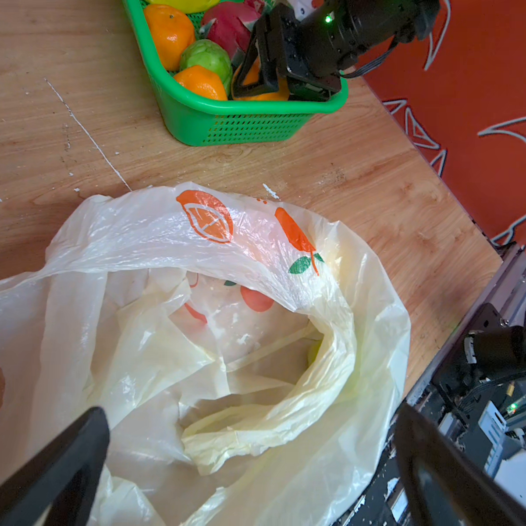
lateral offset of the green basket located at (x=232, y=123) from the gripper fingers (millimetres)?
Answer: Left 15 mm
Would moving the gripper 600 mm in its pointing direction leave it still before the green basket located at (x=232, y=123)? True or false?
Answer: False
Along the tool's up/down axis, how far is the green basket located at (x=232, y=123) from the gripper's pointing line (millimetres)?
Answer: Up 60 mm
